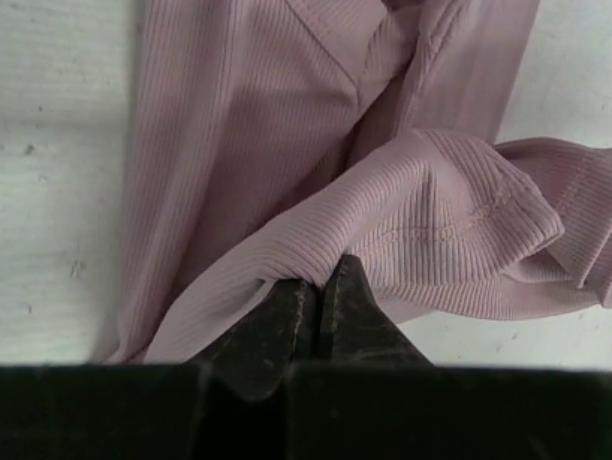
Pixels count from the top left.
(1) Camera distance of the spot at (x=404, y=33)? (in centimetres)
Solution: 20.9 cm
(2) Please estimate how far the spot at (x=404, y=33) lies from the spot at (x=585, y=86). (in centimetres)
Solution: 15.8 cm
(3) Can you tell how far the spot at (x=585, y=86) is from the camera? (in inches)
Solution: 12.3 in
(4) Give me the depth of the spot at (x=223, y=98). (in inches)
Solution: 7.2 in
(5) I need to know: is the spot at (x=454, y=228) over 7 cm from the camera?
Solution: yes
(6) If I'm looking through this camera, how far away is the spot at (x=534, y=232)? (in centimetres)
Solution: 15.8 cm
